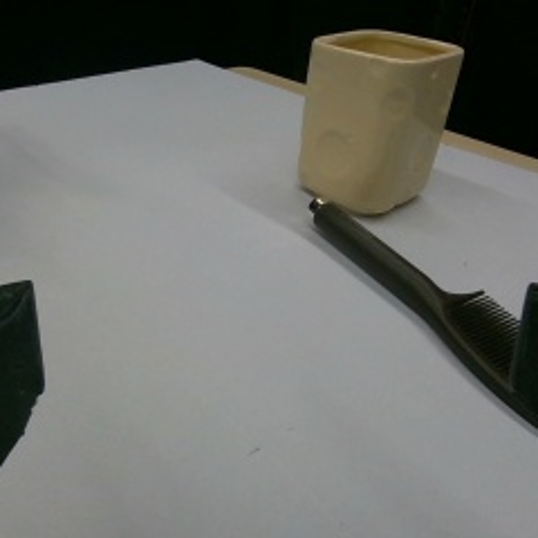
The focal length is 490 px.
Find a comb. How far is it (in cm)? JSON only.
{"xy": [478, 330], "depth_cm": 24.6}
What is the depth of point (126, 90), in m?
0.57
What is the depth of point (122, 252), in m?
0.31
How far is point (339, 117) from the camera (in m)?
0.32
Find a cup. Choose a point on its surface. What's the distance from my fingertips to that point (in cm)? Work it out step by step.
Where the fingertips would meet: pixel (272, 305), depth ≈ 11.2 cm
Cup: pixel (382, 72), depth ≈ 29.0 cm
Ahead = object depth − fingertip depth = 29.0 − 11.2 = 17.8 cm
Right of the fingertips ≈ 8.0 cm
Down from the fingertips ≈ -12.6 cm
Distance = √(ahead² + right² + down²) = √(17.8² + 8.0² + (-12.6)²) = 23.2 cm
